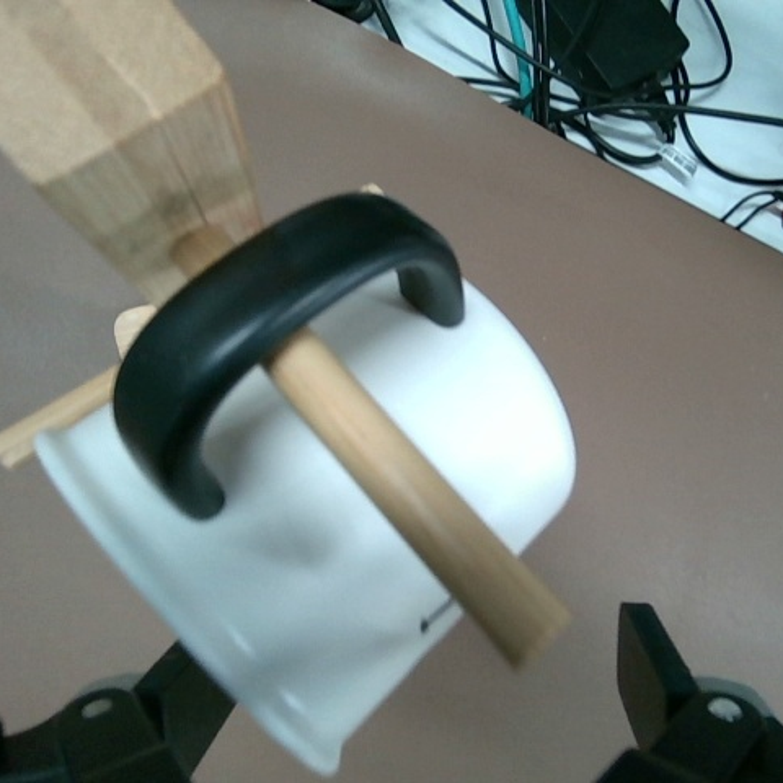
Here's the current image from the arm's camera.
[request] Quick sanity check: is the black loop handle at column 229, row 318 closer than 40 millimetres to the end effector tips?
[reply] No.
